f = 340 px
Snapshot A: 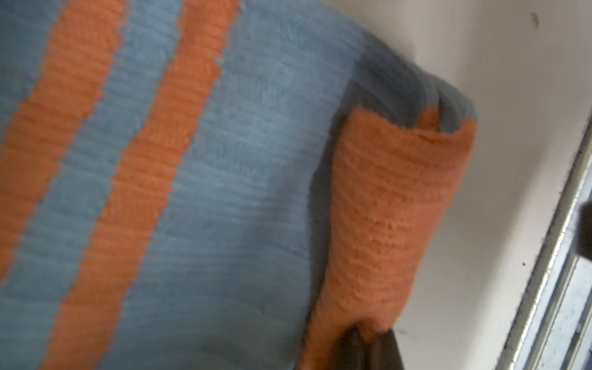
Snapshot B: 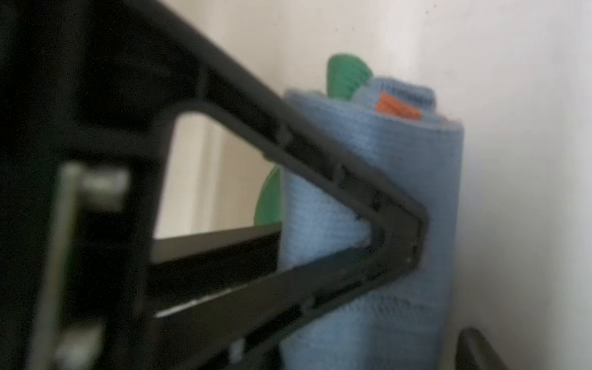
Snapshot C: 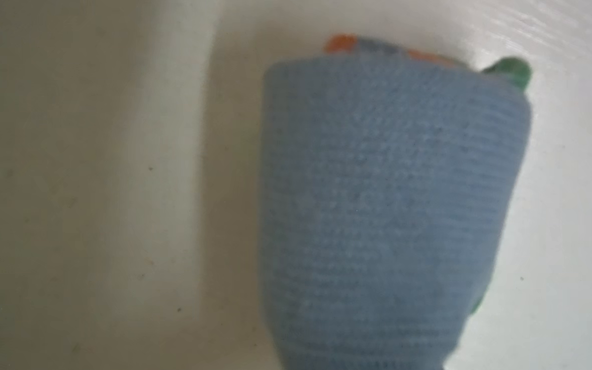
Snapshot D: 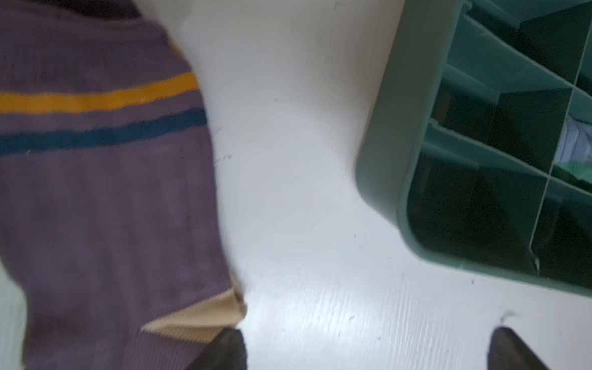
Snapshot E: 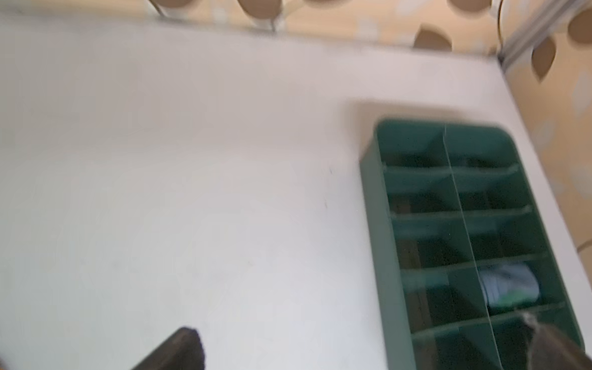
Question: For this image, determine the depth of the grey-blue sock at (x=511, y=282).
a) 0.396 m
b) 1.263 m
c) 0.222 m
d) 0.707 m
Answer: a)

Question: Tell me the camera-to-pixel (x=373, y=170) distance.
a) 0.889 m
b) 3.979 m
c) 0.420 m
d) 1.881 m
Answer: c)

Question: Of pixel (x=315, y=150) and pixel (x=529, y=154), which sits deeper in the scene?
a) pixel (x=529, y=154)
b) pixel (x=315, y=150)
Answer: a)

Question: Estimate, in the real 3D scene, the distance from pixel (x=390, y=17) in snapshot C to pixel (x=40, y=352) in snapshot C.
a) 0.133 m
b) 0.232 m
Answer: a)

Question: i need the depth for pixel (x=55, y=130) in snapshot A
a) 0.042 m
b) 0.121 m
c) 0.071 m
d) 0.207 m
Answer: c)

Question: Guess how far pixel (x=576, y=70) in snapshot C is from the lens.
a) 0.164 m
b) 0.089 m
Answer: b)

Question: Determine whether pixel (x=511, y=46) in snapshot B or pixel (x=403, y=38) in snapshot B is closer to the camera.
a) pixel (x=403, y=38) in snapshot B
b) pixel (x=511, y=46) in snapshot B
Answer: b)

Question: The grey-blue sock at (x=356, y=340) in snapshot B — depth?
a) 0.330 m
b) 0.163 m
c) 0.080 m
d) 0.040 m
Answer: c)

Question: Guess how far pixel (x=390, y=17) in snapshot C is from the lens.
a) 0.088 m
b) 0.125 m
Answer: a)

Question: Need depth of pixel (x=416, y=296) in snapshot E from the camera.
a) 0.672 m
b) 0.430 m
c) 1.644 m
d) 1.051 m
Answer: b)

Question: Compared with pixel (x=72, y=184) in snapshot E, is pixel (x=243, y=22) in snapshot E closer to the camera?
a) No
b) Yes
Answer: a)

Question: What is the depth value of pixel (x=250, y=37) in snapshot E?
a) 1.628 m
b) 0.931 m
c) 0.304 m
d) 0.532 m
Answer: d)

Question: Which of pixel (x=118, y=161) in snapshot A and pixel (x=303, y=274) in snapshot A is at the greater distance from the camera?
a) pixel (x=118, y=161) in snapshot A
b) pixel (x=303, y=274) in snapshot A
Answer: b)

